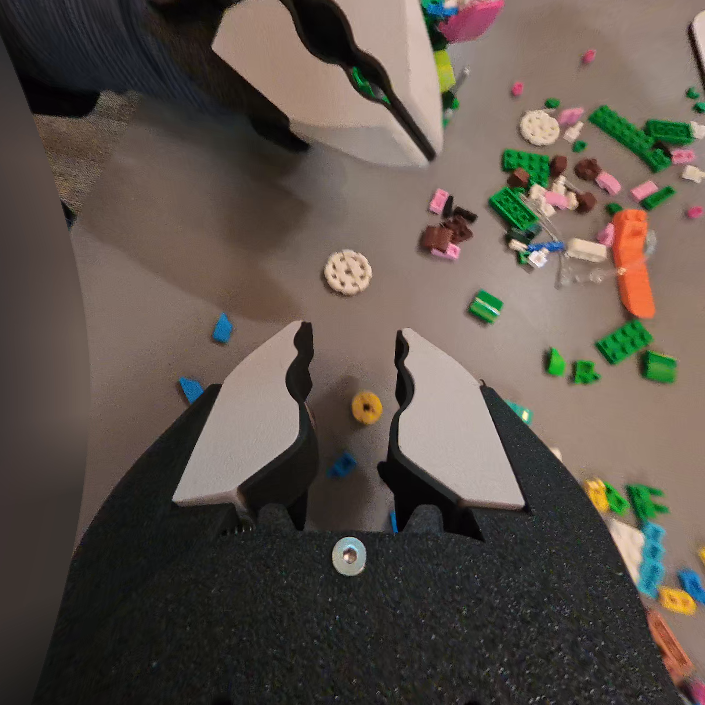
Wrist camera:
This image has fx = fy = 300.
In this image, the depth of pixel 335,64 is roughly 10.4 cm.
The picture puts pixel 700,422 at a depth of 17.2 cm.
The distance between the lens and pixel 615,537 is 15.1 cm.
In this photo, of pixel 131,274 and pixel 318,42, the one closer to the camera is pixel 318,42.
